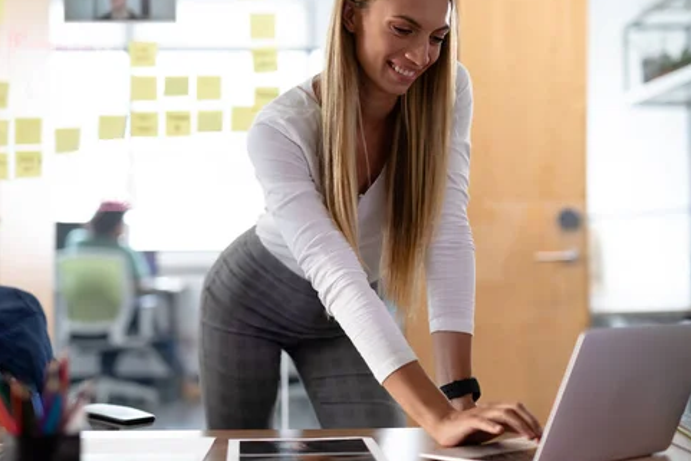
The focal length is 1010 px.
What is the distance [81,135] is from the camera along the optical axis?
3.30 meters

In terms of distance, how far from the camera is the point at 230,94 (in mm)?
3317

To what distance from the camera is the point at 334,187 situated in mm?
1565

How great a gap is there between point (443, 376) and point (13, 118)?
86.4 inches

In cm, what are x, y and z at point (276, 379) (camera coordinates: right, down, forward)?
(-13, 28, 186)

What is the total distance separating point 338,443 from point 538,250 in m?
2.13

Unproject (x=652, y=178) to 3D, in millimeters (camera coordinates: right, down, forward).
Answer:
(1020, -172, 3342)

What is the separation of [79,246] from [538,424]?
2.41 m

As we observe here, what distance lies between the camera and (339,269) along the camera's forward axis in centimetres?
140

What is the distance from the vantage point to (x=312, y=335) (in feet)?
5.95

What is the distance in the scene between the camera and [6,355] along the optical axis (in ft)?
5.38

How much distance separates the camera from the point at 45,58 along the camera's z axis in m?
3.29

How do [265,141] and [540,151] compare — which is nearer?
[265,141]

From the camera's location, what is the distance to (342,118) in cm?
157

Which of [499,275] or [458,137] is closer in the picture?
[458,137]

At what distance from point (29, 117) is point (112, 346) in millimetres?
887

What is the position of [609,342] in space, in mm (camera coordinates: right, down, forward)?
(271, 115, 1033)

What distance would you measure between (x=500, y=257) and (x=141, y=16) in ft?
4.69

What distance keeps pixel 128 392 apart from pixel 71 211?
2.74ft

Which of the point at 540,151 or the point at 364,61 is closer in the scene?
the point at 364,61

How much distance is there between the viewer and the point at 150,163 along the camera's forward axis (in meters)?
3.36
